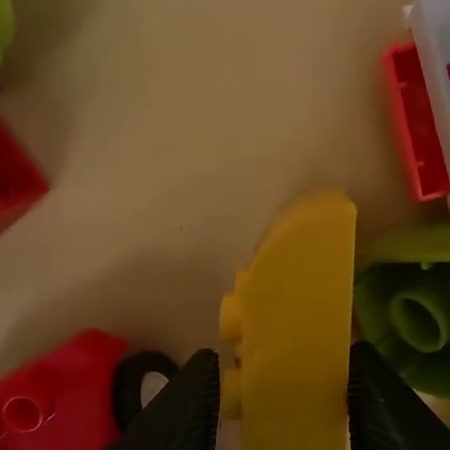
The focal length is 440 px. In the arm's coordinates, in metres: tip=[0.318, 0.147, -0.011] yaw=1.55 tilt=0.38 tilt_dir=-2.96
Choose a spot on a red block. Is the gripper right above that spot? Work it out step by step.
Red block: pixel (43, 420)
Going straight down, the gripper lands at: (284, 369)
Gap right in the image ≈ -0.048 m
Gap up in the image ≈ -0.007 m
Image right, in the arm's axes = (cos(yaw), sin(yaw)) = (cos(1.55), sin(1.55)) = (0.021, 1.000)
Image up, in the arm's axes = (-sin(yaw), cos(yaw)) = (-1.000, 0.021)
Move = gap right × image right + gap up × image up = -0.048 × (0.021, 1.000) + (-0.007) × (-1.000, 0.021) = (0.006, -0.048) m
Goal = tip + move = (0.318, 0.147) + (0.006, -0.048) = (0.324, 0.099) m
Length of the move = √(0.006² + (-0.048)²) = 0.048 m
Lined up (within 0.02 m)? 0.048 ≥ 0.02, so no
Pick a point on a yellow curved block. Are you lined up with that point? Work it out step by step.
Yellow curved block: pixel (287, 312)
Going straight down, the gripper lands at: (284, 369)
Gap right in the image ≈ 0.003 m
Gap up in the image ≈ 0.021 m
Image right, in the arm's axes = (cos(yaw), sin(yaw)) = (cos(1.55), sin(1.55)) = (0.021, 1.000)
Image up, in the arm's axes = (-sin(yaw), cos(yaw)) = (-1.000, 0.021)
Move = gap right × image right + gap up × image up = 0.003 × (0.021, 1.000) + 0.021 × (-1.000, 0.021) = (-0.021, 0.003) m
Goal = tip + move = (0.318, 0.147) + (-0.021, 0.003) = (0.297, 0.150) m
Length of the move = √((-0.021)² + 0.003²) = 0.021 m
Lined up (within 0.02 m)? 0.021 ≥ 0.02, so no
